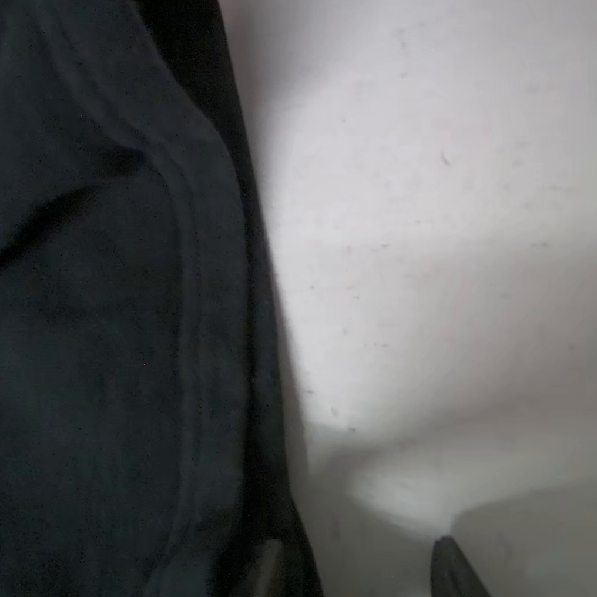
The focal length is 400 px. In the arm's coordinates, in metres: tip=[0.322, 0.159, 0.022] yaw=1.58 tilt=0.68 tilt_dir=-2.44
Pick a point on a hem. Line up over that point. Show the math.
Hem: at (217, 327)
Going straight down, the gripper lands at: (371, 539)
Error right in the image ≈ -0.040 m
Error up in the image ≈ 0.052 m
Image right, in the arm's axes = (cos(yaw), sin(yaw)) = (cos(1.58), sin(1.58)) = (-0.009, 1.000)
Image up, in the arm's axes = (-sin(yaw), cos(yaw)) = (-1.000, -0.009)
Move = error right * image right + error up * image up = -0.040 * (-0.009, 1.000) + 0.052 * (-1.000, -0.009) = (-0.052, -0.040) m
Target = tip + move = (0.322, 0.159) + (-0.052, -0.040) = (0.270, 0.119) m
Length of the move = sqrt((-0.052)^2 + (-0.040)^2) = 0.066 m
Lined up before the move (within 0.02 m)? 0.066 >= 0.02, so no
